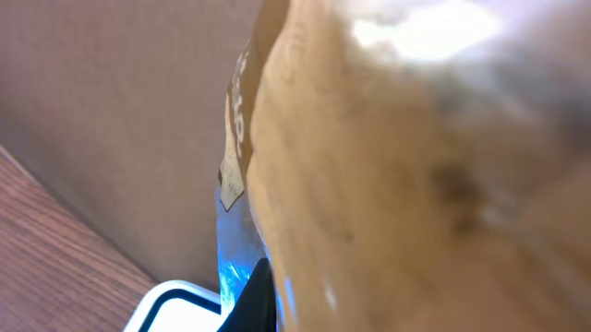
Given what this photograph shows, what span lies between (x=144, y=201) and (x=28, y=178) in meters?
0.153

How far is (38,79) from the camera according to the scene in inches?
11.37

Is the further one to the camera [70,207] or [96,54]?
[70,207]

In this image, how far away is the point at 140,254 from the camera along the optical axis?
0.310m

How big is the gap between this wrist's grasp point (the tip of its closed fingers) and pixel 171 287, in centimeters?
15.2

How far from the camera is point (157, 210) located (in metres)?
0.281

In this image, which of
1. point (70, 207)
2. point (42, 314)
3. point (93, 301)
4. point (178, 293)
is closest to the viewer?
point (178, 293)

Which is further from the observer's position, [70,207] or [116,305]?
[70,207]

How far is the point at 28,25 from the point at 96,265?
0.231 m

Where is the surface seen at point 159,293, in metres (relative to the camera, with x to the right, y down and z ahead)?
(-0.092, 0.089, 0.205)

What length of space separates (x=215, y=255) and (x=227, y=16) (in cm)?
19.7

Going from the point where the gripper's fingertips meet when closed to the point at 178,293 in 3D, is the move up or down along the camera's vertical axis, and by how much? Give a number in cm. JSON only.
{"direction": "down", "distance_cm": 5.6}

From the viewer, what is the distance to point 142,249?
12.11 inches

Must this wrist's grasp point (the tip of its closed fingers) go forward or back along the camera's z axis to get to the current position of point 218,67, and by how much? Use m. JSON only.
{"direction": "forward", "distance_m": 0.117}

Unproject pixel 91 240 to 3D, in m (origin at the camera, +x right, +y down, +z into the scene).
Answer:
(-0.205, 0.077, 0.303)

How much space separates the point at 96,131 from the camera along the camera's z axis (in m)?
0.280

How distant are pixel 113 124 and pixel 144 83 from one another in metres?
0.059

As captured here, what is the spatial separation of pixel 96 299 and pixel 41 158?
0.176 meters

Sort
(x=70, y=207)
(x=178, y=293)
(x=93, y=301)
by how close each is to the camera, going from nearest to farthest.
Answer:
(x=178, y=293) < (x=93, y=301) < (x=70, y=207)

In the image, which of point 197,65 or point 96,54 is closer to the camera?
point 197,65

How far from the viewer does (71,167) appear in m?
0.311

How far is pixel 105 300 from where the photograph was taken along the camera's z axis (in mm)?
266

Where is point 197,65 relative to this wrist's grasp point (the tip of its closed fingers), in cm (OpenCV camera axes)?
(-6.9, -10.7, 12.2)

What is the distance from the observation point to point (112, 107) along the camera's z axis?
0.263m

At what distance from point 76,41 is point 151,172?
13.0cm

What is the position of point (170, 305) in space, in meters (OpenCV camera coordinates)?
(-0.083, 0.096, 0.203)

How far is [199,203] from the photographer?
0.258 meters
